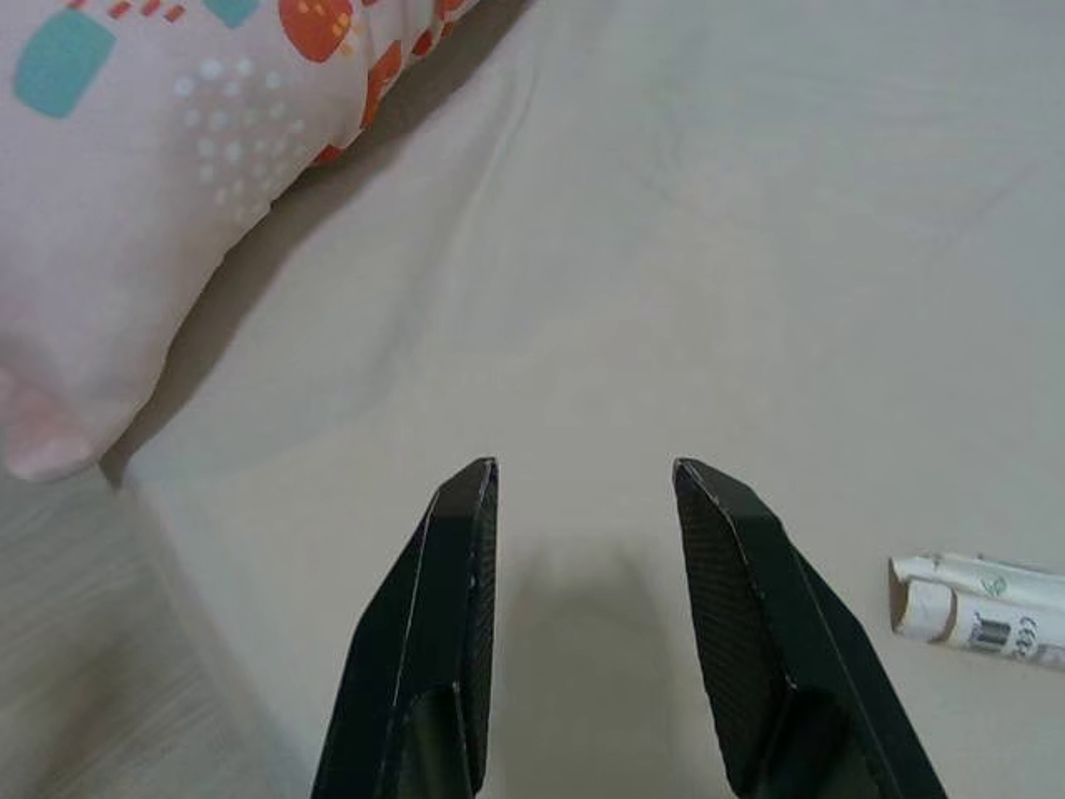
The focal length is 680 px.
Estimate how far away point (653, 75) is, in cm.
42.1
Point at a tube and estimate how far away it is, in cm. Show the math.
Position in the image: (982, 608)
Endpoints: (969, 651), (988, 560)
Apparent size = sqrt((988 - 969)**2 + (651 - 560)**2) = 93 px
Physical size ~ 3.1 cm
Distance from the camera = focal length * physical size / apparent size = 680 * 3.1 / 93 = 22.7 cm
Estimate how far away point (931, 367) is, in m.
0.292
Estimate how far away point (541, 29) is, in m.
0.450
